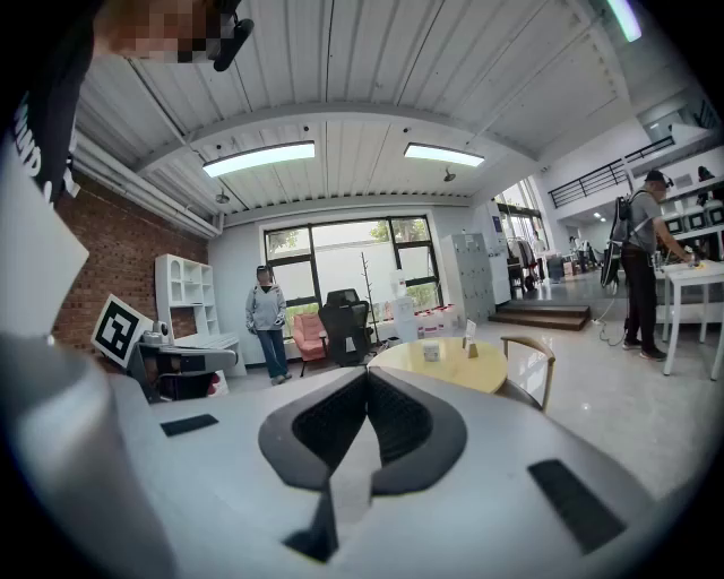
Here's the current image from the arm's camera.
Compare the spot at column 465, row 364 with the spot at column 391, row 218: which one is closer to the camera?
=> The spot at column 465, row 364
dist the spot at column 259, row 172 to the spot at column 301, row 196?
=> 3.1 ft
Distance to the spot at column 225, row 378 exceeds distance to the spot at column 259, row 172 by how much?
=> 1.0 ft
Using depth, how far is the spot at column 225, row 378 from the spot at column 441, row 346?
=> 11.3 ft
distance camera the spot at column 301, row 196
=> 9.3 ft
